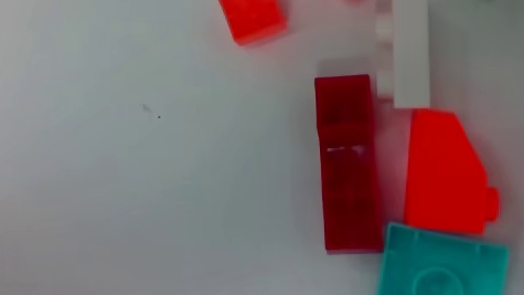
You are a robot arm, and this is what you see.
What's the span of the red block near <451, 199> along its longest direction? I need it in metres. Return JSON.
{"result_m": 0.029}
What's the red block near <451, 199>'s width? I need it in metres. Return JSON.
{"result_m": 0.020}
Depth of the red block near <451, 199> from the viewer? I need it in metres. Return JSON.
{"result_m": 0.178}
